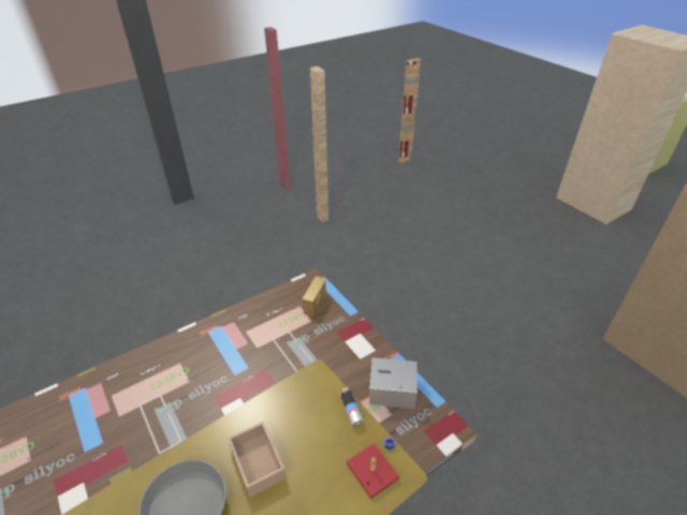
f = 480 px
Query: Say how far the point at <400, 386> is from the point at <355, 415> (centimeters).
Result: Around 9.4 cm
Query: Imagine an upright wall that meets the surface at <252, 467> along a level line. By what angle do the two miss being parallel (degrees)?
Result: Around 90 degrees
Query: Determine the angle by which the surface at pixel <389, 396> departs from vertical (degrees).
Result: Around 0 degrees
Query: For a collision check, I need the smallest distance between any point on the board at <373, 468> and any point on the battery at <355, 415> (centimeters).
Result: Around 4.1 cm
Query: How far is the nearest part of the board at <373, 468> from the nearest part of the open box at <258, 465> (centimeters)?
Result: Around 9.9 cm
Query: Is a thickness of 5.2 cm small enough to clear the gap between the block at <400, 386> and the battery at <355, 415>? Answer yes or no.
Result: No
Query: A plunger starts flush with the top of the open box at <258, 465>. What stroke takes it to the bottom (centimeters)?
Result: Around 2.8 cm
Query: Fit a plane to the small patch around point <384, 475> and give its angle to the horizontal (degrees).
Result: Around 0 degrees
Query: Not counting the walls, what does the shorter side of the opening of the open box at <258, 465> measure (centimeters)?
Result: Around 5.4 cm
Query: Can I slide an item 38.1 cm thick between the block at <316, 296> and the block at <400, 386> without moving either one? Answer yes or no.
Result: No
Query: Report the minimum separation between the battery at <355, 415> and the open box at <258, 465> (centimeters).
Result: Around 13.5 cm
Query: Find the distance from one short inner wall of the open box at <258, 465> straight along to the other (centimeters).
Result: Around 8.5 cm
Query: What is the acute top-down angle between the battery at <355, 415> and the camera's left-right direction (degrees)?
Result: Around 71 degrees
